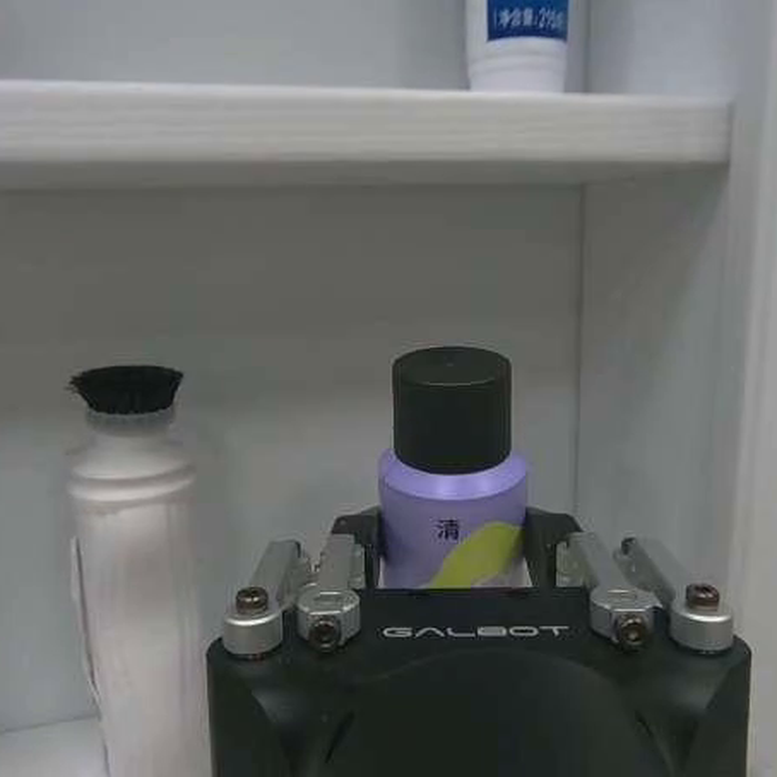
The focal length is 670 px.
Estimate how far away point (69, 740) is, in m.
0.26
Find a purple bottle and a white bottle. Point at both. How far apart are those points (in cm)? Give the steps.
Purple bottle: at (449, 488), depth ≈ 18.8 cm
White bottle: at (136, 555), depth ≈ 20.1 cm
Gap in the image plane ≈ 9.7 cm
Depth gap = 20.1 - 18.8 = 1.3 cm
Total distance = sqrt(gap in the image plane^2 + depth gap^2) = sqrt(9.7^2 + 1.3^2) = 9.8 cm
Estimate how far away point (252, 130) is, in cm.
15.9
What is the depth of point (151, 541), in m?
0.20
